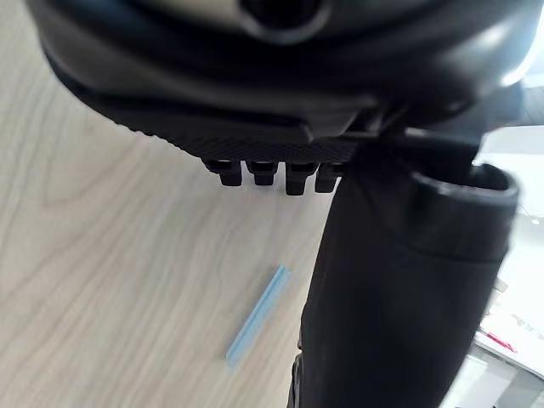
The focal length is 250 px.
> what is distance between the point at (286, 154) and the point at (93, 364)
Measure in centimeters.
24.4
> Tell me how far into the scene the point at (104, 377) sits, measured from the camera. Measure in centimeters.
20.9
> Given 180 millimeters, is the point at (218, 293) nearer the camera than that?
No
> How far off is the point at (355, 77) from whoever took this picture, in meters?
0.046
